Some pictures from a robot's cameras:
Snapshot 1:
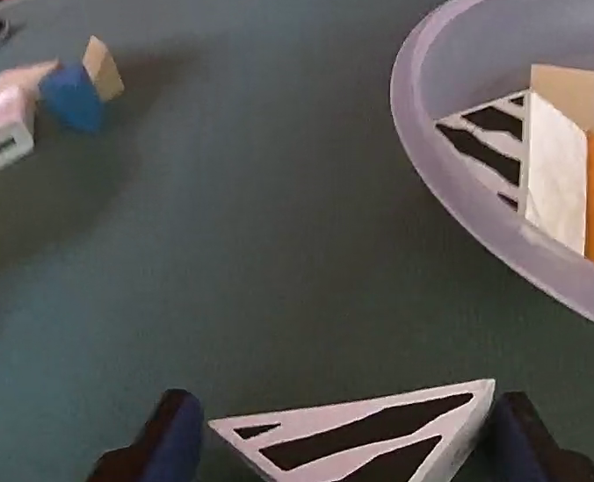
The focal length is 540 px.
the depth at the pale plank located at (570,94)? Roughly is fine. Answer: about 18 cm
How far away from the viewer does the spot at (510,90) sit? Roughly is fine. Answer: about 21 cm
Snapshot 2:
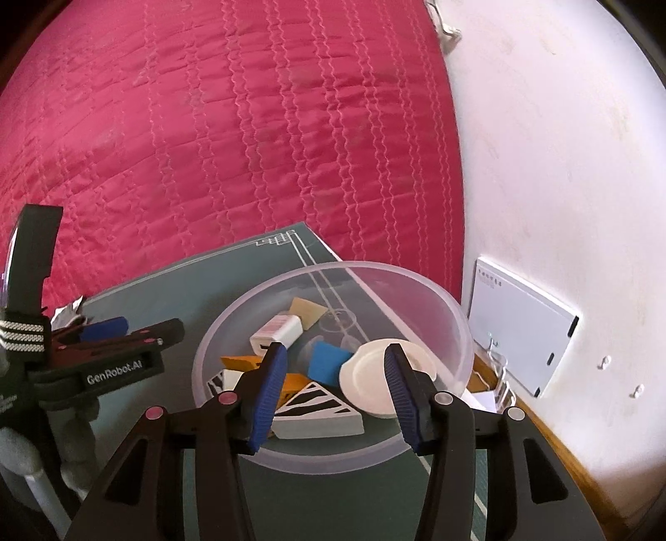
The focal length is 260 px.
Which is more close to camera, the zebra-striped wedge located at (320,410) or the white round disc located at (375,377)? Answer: the zebra-striped wedge
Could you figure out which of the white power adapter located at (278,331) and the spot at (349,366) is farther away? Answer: the white power adapter located at (278,331)
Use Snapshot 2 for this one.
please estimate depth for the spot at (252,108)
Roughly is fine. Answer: about 44 cm
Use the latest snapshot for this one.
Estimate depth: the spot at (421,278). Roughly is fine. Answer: about 24 cm
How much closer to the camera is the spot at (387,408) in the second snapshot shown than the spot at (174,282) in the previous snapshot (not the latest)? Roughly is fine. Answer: 3 cm
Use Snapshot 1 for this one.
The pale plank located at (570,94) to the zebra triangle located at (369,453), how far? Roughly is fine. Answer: about 16 cm
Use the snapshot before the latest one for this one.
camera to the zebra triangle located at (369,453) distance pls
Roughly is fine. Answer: about 9 cm
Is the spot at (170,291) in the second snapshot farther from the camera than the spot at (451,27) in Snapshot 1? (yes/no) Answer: yes
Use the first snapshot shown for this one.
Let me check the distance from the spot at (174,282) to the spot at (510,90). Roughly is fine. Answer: about 15 cm
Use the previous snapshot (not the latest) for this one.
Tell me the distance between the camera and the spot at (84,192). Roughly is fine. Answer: about 22 cm
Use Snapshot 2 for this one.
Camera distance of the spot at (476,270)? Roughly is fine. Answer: about 76 cm
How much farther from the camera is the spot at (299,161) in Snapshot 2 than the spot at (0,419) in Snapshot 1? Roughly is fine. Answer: 38 cm
